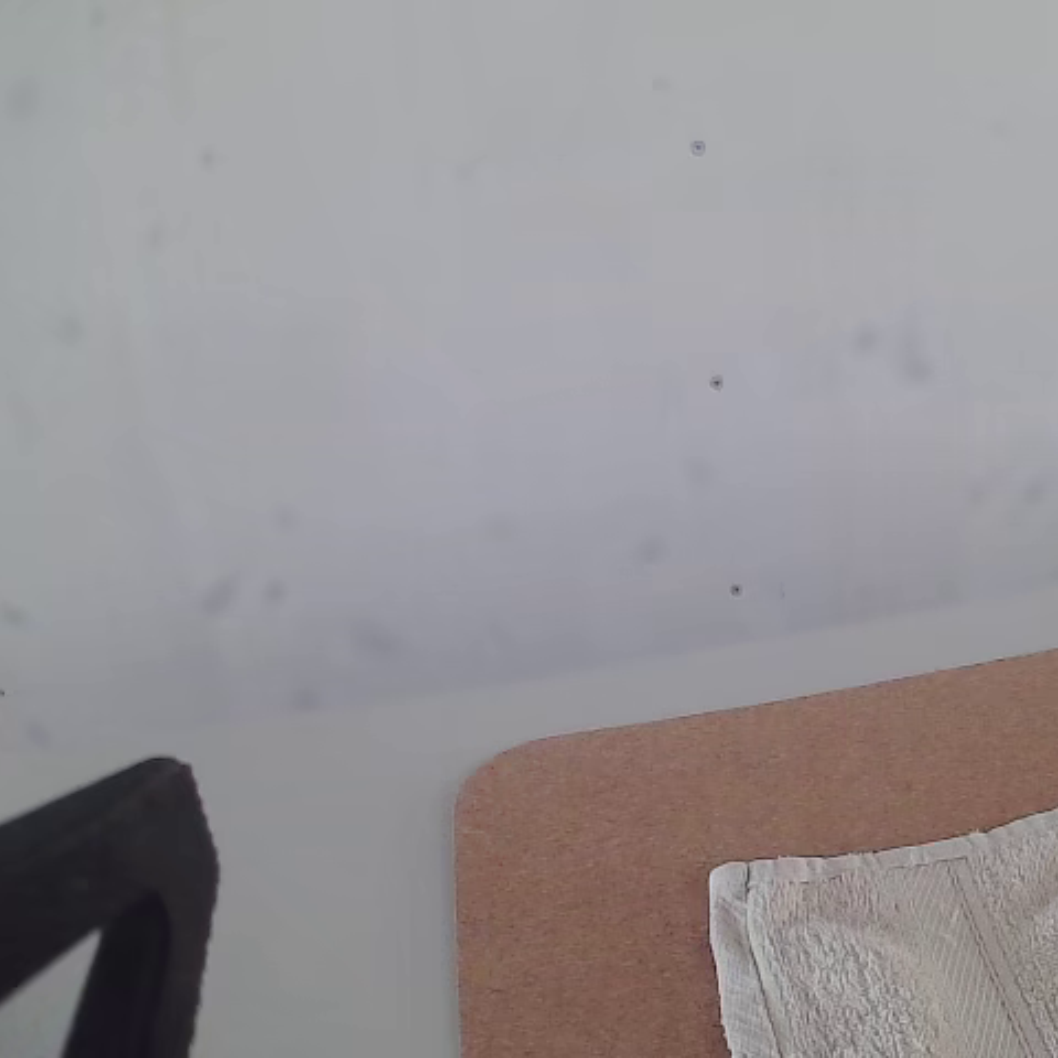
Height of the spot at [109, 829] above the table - 24 centimetres
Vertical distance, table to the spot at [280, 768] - 0 centimetres
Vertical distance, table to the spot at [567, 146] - 17 centimetres
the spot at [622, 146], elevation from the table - 17 centimetres
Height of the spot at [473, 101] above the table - 21 centimetres
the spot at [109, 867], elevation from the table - 24 centimetres
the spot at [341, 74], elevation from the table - 24 centimetres
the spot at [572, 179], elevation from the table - 15 centimetres
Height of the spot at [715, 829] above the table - 0 centimetres
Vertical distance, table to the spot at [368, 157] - 19 centimetres
